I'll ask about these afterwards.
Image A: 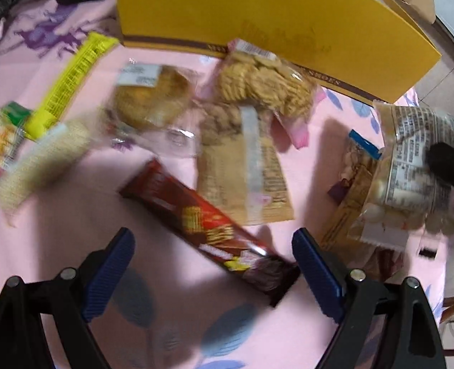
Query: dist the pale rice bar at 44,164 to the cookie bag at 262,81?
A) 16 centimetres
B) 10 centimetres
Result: A) 16 centimetres
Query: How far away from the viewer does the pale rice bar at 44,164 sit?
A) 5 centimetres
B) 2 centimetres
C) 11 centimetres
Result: C) 11 centimetres
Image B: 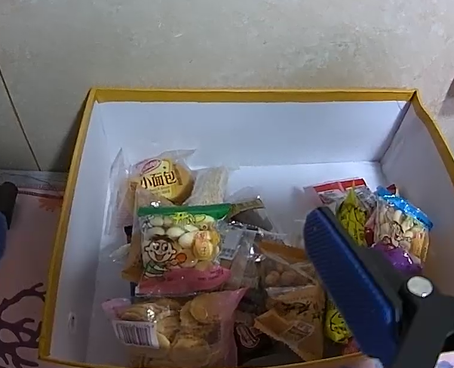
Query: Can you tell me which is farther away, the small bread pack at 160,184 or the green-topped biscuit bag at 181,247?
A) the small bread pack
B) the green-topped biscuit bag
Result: A) the small bread pack
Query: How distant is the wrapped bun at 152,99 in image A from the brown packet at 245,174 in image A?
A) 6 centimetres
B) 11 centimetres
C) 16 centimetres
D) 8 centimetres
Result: D) 8 centimetres
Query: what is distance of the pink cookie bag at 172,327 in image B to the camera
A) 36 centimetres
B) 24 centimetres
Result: B) 24 centimetres
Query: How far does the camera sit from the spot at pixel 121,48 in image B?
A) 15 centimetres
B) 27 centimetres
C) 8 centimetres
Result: B) 27 centimetres
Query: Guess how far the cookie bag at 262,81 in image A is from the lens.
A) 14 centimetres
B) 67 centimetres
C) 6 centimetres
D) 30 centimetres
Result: A) 14 centimetres
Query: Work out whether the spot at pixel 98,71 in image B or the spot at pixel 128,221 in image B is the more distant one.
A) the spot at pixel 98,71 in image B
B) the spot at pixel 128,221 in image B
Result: B) the spot at pixel 128,221 in image B
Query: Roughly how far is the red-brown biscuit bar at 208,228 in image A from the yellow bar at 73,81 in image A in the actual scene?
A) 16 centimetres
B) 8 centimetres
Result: A) 16 centimetres
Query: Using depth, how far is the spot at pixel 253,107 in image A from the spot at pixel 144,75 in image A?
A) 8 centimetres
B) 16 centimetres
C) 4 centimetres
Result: A) 8 centimetres
